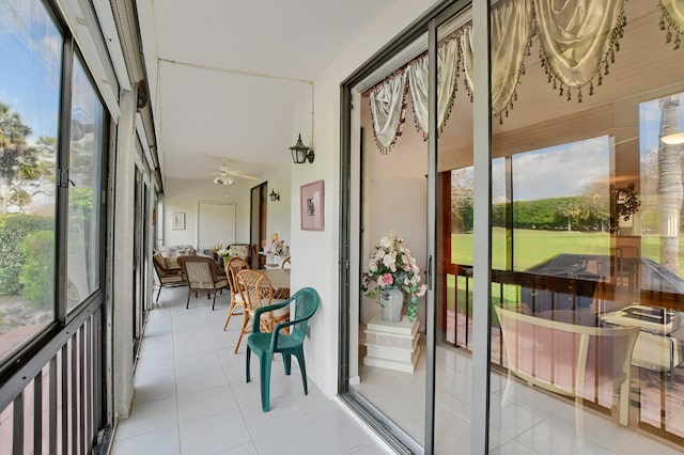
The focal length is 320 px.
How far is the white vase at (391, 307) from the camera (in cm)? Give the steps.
Endpoints: (391, 288), (391, 323)
True size ≈ 34.0 cm
Apparent size = 323 - 288 = 35 px
Depth = focal length * true size / apparent size = 320 * 34.0 / 35 = 310.9 cm
